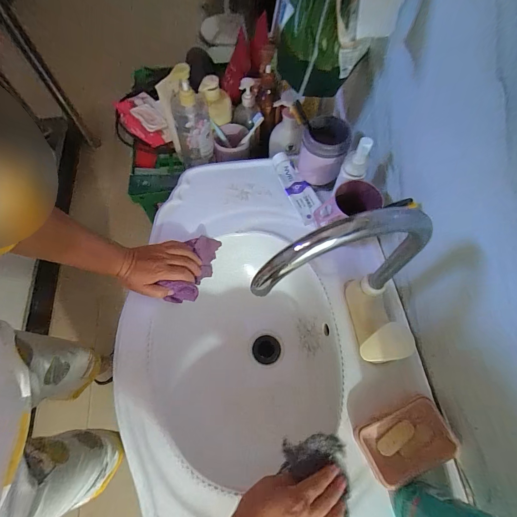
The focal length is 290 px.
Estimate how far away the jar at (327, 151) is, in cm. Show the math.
Edges: (331, 115), (316, 187)
True size ≈ 14.2 cm
Apparent size = √((331 - 316)² + (187 - 115)²) = 74 px
Distance = focal length · true size / apparent size = 290 · 14.2 / 74 = 55.6 cm
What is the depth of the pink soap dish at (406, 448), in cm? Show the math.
Edges: (368, 463), (445, 422)
True size ≈ 12.1 cm
Apparent size = √((445 - 368)² + (463 - 422)²) = 87 px
Distance = focal length · true size / apparent size = 290 · 12.1 / 87 = 40.3 cm
